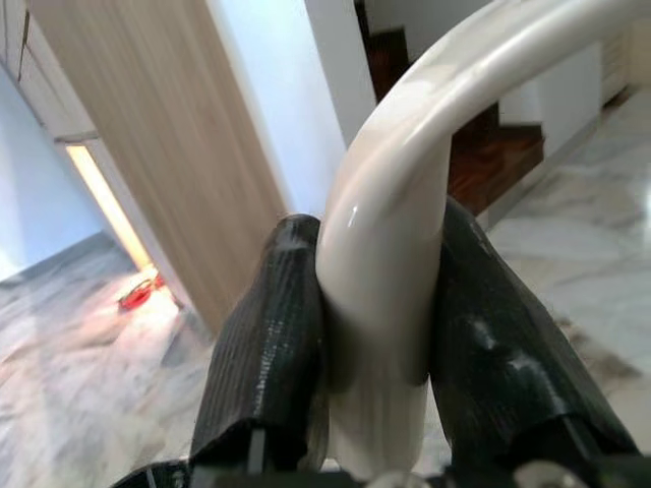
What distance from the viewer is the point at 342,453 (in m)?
0.09

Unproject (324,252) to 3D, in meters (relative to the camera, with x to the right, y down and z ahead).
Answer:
(0.000, 0.003, 0.064)

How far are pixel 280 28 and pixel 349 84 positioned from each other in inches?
8.09

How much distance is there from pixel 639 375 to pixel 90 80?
139.8cm

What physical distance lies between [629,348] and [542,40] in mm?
1068

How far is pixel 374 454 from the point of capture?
0.09 meters

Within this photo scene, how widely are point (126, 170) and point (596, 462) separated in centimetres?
116.9

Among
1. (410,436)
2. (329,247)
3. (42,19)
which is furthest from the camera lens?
(42,19)

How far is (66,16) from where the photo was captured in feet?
3.12

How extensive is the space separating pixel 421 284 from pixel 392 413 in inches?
1.23

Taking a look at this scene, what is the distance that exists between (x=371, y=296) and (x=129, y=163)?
115.8 centimetres

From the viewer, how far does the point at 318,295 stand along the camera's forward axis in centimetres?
6.5

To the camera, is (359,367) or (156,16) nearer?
(359,367)

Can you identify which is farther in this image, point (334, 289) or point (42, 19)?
point (42, 19)

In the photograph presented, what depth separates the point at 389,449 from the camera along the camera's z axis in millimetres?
85

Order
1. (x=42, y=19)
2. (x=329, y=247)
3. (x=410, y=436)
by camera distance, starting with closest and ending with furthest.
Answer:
1. (x=329, y=247)
2. (x=410, y=436)
3. (x=42, y=19)

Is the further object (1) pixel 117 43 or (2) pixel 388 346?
(1) pixel 117 43

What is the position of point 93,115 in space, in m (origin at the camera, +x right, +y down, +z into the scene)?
(-0.571, -0.296, 1.009)

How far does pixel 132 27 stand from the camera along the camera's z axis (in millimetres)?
1029

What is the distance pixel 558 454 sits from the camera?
0.08 meters

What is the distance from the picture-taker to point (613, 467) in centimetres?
8.4

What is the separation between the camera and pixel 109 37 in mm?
1001

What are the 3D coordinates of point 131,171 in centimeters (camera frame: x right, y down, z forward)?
(-51.2, -17.1, 108.5)
